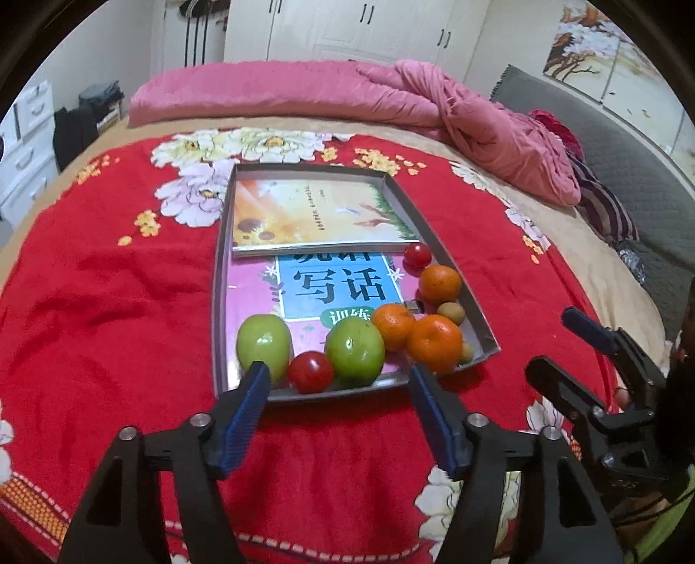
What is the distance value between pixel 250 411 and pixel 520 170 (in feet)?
2.679

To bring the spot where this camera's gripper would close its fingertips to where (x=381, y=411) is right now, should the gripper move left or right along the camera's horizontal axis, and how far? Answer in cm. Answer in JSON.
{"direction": "right", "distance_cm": 2.9}

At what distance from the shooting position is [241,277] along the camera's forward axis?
0.230m

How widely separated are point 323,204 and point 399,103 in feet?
1.839

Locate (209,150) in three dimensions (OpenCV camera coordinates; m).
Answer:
(-0.217, -0.239, 0.350)

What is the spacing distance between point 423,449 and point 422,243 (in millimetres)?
223

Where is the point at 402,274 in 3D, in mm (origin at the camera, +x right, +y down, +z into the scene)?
(62, -23, 275)

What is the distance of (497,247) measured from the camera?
13.65 inches

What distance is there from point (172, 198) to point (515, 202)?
2.241 feet

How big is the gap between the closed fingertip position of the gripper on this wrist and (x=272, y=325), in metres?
0.060

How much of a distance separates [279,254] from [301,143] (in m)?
0.290

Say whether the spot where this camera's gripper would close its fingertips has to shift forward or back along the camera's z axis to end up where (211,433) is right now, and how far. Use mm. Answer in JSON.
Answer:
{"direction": "back", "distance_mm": 66}

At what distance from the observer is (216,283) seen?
7.35 inches

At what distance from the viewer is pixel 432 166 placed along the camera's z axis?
1.500ft

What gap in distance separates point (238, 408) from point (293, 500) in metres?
0.112

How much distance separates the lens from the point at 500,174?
59.6cm

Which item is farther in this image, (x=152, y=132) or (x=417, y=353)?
(x=152, y=132)

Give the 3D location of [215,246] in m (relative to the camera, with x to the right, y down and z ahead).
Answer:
(-0.128, -0.051, 0.244)

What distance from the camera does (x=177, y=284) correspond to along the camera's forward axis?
209 millimetres

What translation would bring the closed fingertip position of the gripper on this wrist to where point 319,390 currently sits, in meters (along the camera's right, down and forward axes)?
(-0.014, 0.022, 0.026)

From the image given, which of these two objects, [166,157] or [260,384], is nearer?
[260,384]

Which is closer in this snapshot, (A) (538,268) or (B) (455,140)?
(A) (538,268)

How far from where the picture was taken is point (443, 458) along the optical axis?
66 mm

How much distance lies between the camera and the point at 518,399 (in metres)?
0.206

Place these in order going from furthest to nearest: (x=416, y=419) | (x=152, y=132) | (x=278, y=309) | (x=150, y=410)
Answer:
(x=152, y=132) → (x=278, y=309) → (x=416, y=419) → (x=150, y=410)

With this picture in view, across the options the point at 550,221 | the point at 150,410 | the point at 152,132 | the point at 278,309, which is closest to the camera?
the point at 150,410

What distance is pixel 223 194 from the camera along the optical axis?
30.0 centimetres
